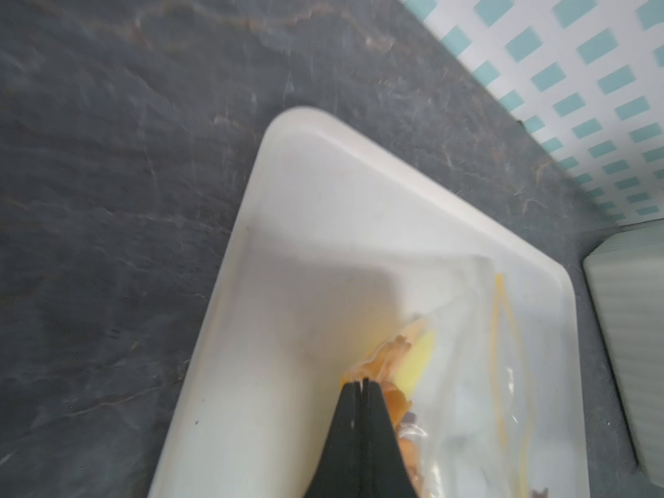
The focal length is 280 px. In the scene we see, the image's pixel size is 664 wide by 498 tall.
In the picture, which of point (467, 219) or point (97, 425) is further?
point (467, 219)

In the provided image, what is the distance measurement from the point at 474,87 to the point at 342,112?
0.653 feet

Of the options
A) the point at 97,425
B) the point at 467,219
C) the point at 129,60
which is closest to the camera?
the point at 97,425

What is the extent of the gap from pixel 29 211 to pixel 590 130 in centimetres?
58.2

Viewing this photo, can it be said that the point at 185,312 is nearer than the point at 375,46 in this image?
Yes

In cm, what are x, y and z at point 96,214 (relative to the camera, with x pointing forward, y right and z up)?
(12.2, -9.4, 1.3)

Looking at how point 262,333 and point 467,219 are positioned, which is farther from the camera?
point 467,219

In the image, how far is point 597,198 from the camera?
501 millimetres

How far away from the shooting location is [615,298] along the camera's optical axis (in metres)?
0.339

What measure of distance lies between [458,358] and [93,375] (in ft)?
0.704

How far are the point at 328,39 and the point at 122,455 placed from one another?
0.794ft

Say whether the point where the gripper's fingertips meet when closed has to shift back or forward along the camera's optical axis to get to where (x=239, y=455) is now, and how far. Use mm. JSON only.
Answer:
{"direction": "forward", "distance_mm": 34}

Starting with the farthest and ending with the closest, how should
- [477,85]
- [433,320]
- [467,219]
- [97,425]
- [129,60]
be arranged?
[477,85], [467,219], [433,320], [129,60], [97,425]

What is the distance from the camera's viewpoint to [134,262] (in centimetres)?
12.5

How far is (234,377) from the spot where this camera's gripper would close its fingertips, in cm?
6.5

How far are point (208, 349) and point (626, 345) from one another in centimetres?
50.1

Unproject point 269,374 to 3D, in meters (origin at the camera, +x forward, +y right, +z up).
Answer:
(0.141, -0.029, -0.057)

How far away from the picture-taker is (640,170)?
0.417m

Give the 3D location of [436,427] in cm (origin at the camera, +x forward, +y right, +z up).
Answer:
(18.8, 7.3, -11.5)

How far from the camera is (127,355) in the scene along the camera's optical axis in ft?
0.393

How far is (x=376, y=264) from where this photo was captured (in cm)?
18.4

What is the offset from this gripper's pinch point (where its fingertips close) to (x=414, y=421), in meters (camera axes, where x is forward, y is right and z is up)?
(0.083, 0.045, -0.057)

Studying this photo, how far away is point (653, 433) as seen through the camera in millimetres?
333

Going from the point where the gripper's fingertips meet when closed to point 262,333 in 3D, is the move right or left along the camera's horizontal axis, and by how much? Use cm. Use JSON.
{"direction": "left", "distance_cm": 4.3}

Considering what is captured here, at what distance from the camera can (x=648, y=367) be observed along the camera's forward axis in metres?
0.323

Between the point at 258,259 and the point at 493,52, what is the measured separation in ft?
1.193

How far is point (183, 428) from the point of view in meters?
0.120
